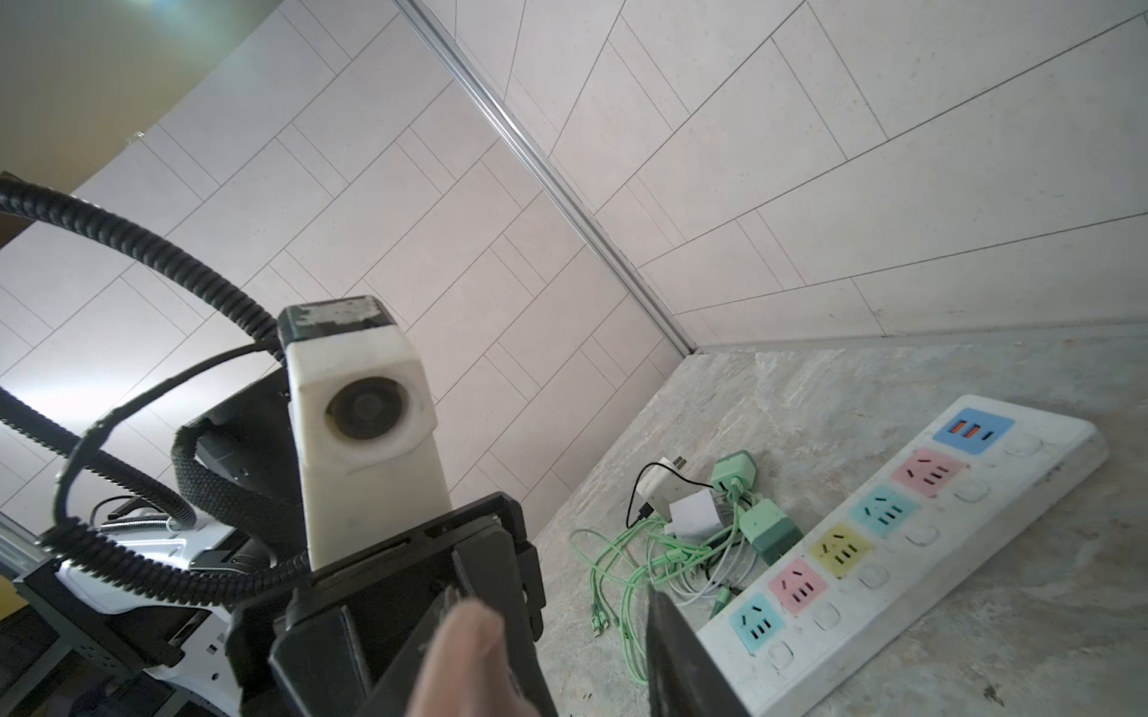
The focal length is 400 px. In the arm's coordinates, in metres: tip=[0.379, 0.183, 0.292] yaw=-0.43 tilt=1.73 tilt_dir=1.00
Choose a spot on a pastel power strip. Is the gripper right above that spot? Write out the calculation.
Pastel power strip: pixel (994, 461)
Spot straight below the gripper: below the picture
Offset right in the picture ≈ 0.203 m
Offset up in the picture ≈ 0.174 m
Picture right, in the arm's axes = (cos(yaw), sin(yaw)) = (cos(-0.43), sin(-0.43)) = (0.909, -0.417)
Picture up, in the arm's axes = (-sin(yaw), cos(yaw)) = (0.417, 0.909)
Move = offset right × picture right + offset up × picture up = 0.203 × (0.909, -0.417) + 0.174 × (0.417, 0.909) = (0.257, 0.074) m
Goal = tip + move = (0.379, 0.183) + (0.257, 0.074) = (0.636, 0.257) m
Length of the move = √(0.257² + 0.074²) = 0.267 m
Lined up (within 0.02 m)? 0.267 ≥ 0.02, so no
